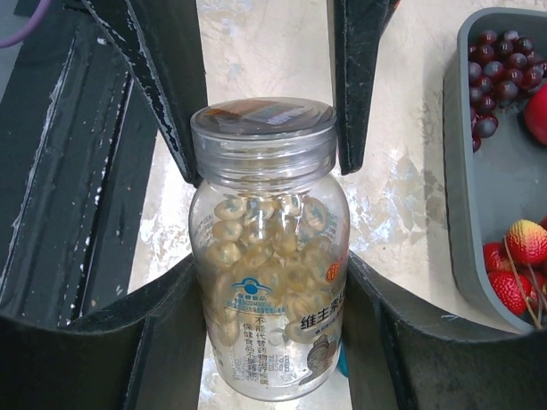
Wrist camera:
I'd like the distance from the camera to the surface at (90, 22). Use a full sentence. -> The surface at (90, 22) appears at a camera distance of 15.2 in.
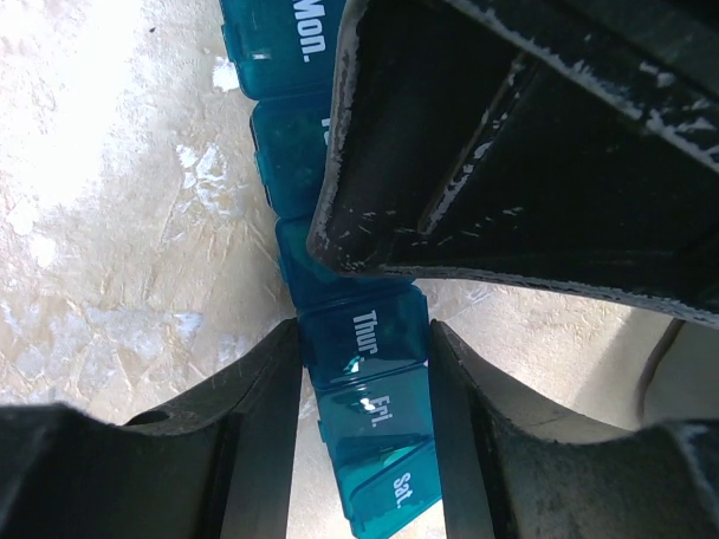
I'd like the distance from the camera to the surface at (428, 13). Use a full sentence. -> The surface at (428, 13) appears at a camera distance of 2.4 in.
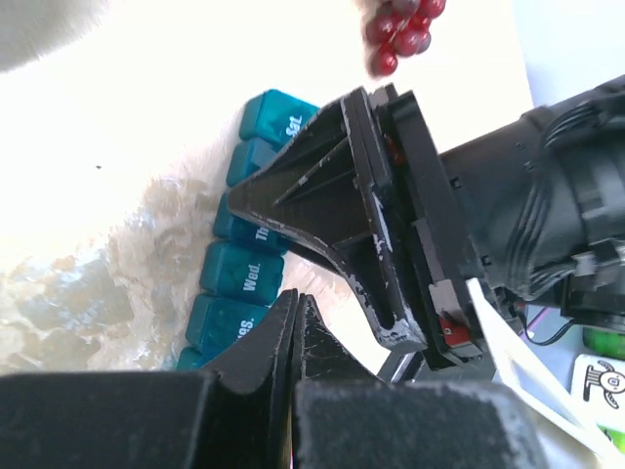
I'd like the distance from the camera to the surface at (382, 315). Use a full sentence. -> The surface at (382, 315) appears at a camera distance of 4.3 in.
